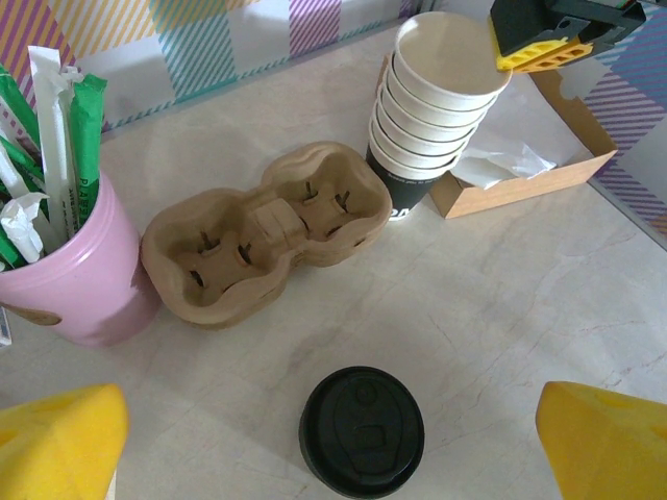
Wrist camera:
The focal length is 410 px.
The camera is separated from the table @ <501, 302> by 42.2 cm.
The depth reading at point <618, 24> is 23.5 cm.
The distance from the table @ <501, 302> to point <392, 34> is 43.9 cm.
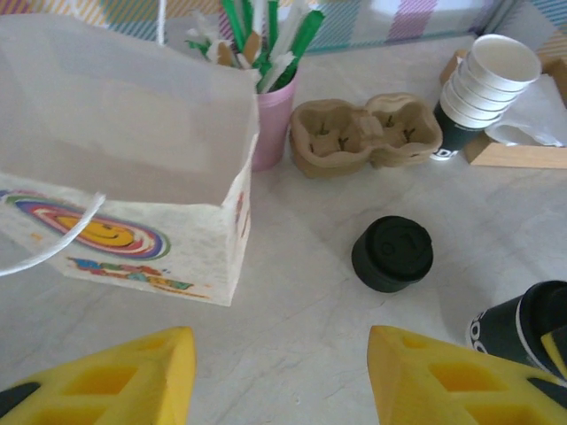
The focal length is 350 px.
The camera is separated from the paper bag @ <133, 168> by 40.3 cm.
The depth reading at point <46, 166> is 35.5 cm.
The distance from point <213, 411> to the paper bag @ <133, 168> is 28.8 cm.
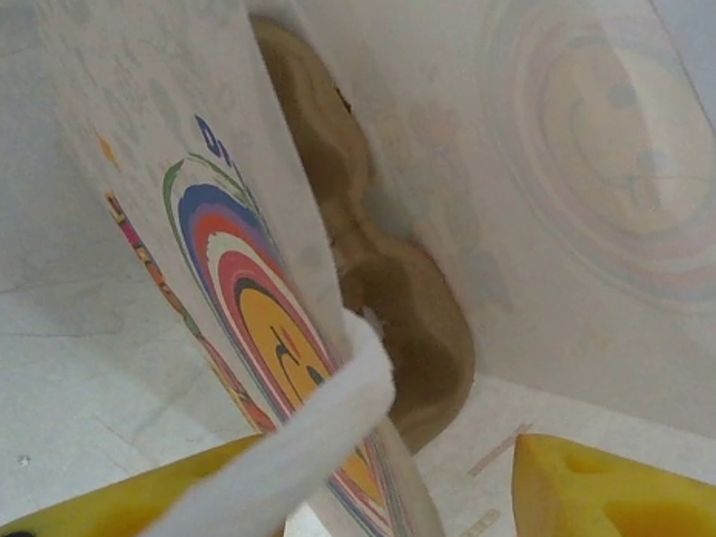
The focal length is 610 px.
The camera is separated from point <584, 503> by 6.8 cm.
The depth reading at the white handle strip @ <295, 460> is 6.5 cm.
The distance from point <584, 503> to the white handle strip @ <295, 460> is 3.3 cm.
